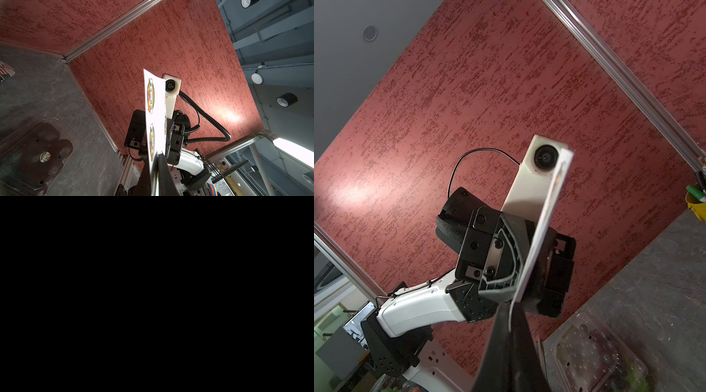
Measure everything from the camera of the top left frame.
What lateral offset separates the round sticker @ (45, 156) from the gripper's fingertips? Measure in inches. 11.2 in to the left or so.
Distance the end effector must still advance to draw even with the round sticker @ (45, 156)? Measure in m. Approximately 0.126 m.
